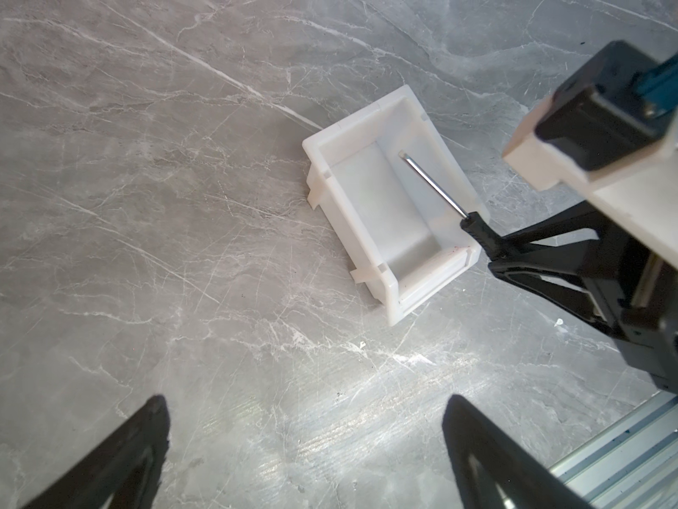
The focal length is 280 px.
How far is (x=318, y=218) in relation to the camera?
31.7cm

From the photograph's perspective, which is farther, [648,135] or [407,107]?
[407,107]

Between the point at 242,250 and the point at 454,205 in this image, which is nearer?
the point at 454,205

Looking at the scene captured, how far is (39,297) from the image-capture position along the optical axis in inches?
9.69

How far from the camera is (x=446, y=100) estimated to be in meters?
0.376

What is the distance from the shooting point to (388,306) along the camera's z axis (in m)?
0.261

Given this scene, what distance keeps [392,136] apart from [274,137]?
13.2 cm

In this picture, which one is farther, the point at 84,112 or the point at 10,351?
the point at 84,112

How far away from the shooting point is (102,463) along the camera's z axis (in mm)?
61

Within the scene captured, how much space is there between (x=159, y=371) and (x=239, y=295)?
0.100m

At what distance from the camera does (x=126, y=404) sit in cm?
25.1

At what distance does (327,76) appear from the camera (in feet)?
1.135

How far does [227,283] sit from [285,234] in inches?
3.06

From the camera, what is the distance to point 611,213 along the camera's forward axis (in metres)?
0.130

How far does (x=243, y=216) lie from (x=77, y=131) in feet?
0.634

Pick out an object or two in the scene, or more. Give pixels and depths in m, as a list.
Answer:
- bin (356, 121): 0.259 m

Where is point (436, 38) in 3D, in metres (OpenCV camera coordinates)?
(0.127, -0.269, 0.388)

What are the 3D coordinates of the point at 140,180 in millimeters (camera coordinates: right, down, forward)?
(-211, -74, 281)
